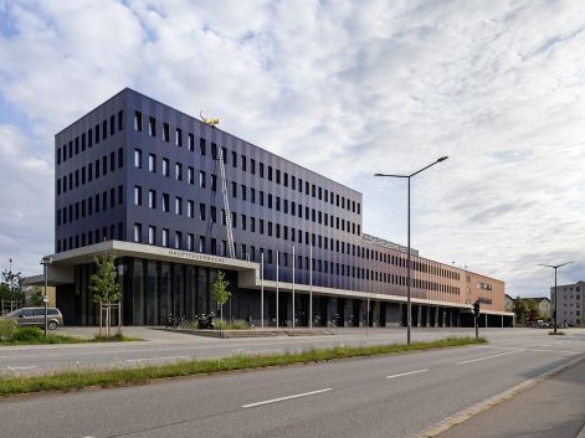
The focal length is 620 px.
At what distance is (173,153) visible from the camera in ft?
177

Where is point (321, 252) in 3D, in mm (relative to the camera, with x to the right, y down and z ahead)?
(3516, 4139, 76694)

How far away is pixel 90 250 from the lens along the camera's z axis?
4776cm

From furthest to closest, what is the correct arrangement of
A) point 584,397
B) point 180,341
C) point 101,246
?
point 101,246 → point 180,341 → point 584,397

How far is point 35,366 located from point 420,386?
9914 mm

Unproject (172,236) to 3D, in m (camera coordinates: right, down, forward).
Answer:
(-10.34, 1.49, 53.26)

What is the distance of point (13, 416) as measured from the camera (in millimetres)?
8714

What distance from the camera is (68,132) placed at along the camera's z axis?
57669mm

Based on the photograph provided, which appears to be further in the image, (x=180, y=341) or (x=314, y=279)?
(x=314, y=279)

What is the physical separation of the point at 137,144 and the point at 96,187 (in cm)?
579

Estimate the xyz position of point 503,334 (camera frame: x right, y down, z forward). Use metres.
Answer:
(21.65, 11.85, 63.83)

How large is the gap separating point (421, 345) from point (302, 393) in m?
19.0

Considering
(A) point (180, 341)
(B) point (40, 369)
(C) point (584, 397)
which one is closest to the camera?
(C) point (584, 397)

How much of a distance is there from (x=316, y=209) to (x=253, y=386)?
211 ft

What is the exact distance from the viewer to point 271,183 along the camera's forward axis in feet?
223

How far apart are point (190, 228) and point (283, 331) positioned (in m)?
13.1

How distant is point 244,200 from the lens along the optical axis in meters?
63.0

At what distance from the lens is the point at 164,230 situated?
5254 centimetres

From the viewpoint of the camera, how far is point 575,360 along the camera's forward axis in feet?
82.1

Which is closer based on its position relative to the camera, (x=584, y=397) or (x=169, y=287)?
(x=584, y=397)

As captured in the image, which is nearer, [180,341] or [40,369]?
[40,369]

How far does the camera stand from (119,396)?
1084 centimetres

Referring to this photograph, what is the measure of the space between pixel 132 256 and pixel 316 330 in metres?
17.6
